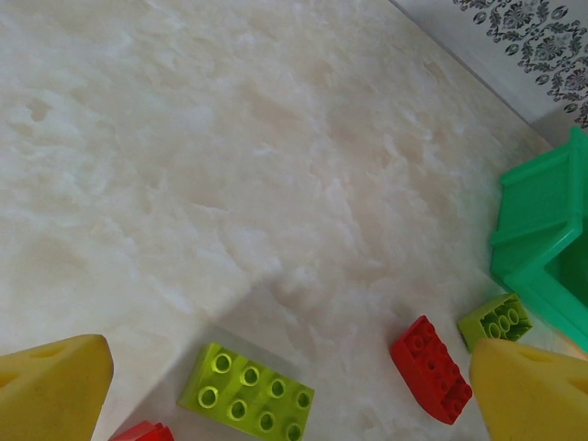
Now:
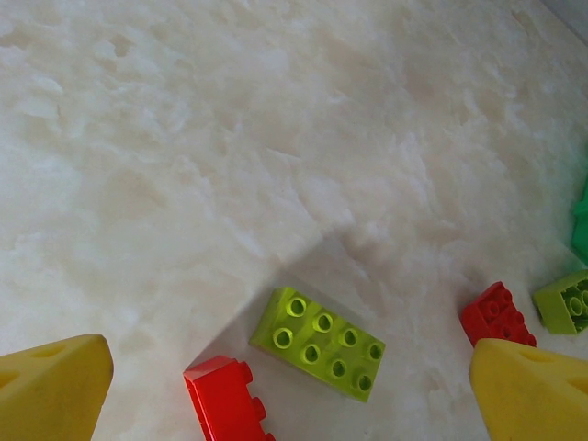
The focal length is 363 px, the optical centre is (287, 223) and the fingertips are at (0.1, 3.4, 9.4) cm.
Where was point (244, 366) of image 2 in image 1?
[166, 432]
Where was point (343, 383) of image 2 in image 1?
[271, 436]
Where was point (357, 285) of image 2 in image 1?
[287, 332]
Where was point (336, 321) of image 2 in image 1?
[263, 372]
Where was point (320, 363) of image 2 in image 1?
[247, 418]
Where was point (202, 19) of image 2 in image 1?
[125, 81]
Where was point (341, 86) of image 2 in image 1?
[266, 138]
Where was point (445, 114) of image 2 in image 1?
[367, 158]
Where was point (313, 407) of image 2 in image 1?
out of view
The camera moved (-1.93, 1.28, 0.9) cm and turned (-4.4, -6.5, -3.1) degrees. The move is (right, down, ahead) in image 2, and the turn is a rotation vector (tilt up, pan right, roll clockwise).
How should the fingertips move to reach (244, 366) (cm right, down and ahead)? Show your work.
Same point in image 1: (166, 432)
Lens distortion: small
With the camera's turn undone = (166, 432) rotated by (4.4, 6.5, 3.1) degrees = (204, 385)
Shift in x = 204 - 244 = -40 px
Pixels from centre = 204 - 287 = -83 px
Depth = (focal length * move right - pixels from centre * move ahead) / shift = (363 * (-1.93) - (-83) * 0.9) / (-40) = (-700.59 - (-74.7)) / (-40) = -625.89 / (-40) = 15.6 cm
Right of the camera = (x - centre x) * depth / focal length = (244 - 287) * 15.6 / 363 = -1.8 cm
Down from the camera = (y - centre y) * depth / focal length = (366 - 223) * 15.6 / 363 = 6.1 cm
From the fingertips = (right, down, depth) - fingertips = (-1.8, 6.1, 15.6) - (0.1, 3.4, 9.4) = (-1.9, 2.7, 6.2) cm
Would the fingertips close on that exact spot? no
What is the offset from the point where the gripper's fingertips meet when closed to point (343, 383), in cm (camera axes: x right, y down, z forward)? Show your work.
Same point in image 1: (271, 436)
Lens distortion: small
With the camera's turn undone = (271, 436) rotated by (4.4, 6.5, 3.1) degrees = (302, 400)
Shift in x = 302 - 343 = -41 px
Pixels from centre = 302 - 287 = 15 px
Depth = (focal length * move right - pixels from centre * move ahead) / shift = (363 * (-1.93) - 15 * 0.9) / (-41) = (-700.59 - 13.5) / (-41) = -714.09 / (-41) = 17.4 cm
Right of the camera = (x - centre x) * depth / focal length = (343 - 287) * 17.4 / 363 = 2.7 cm
Down from the camera = (y - centre y) * depth / focal length = (383 - 223) * 17.4 / 363 = 7.7 cm
From the fingertips = (right, down, depth) - fingertips = (2.7, 7.7, 17.4) - (0.1, 3.4, 9.4) = (2.6, 4.3, 8.0) cm
Would the fingertips close on that exact spot? no
